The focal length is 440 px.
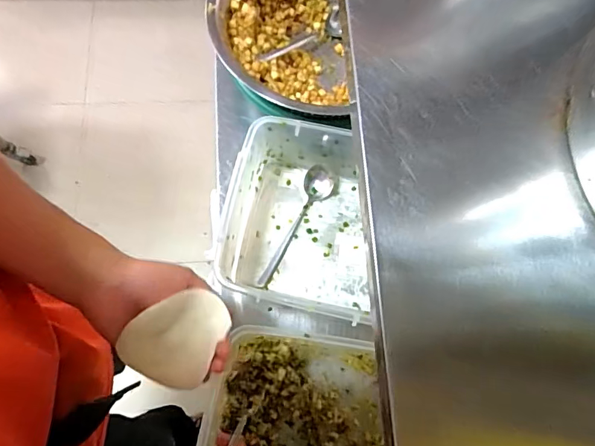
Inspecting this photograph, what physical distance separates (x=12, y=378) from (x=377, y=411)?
425 millimetres

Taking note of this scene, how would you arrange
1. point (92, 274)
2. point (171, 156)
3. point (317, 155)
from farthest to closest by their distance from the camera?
point (171, 156) → point (317, 155) → point (92, 274)

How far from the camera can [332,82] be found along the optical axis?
2.206ft

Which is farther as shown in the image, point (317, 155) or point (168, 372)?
point (317, 155)

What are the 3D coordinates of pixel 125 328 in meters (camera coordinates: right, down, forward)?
(-0.153, 0.094, 0.394)

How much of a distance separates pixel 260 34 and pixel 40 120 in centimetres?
122.9

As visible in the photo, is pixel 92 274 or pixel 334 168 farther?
pixel 334 168

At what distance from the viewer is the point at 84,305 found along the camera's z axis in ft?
1.284

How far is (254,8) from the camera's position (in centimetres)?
64.5

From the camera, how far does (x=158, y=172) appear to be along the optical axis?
1520mm

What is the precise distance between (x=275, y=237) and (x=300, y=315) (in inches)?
4.65

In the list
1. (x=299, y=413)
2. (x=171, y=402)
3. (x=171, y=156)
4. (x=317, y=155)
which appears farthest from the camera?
(x=171, y=156)

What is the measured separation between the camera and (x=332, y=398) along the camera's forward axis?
1.881 ft

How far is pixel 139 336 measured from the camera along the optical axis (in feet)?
1.306

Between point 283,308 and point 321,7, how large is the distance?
18.74 inches

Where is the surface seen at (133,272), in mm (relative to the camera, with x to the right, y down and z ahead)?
(-146, 44, 395)

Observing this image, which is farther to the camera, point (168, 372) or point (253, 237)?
point (253, 237)

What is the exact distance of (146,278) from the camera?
396mm

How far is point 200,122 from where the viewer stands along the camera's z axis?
155.9cm

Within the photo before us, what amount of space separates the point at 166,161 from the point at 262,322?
3.484 ft

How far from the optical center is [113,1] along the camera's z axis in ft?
5.474

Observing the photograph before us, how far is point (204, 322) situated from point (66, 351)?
0.141 meters

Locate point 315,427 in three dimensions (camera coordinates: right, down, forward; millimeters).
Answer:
(23, 259, 562)
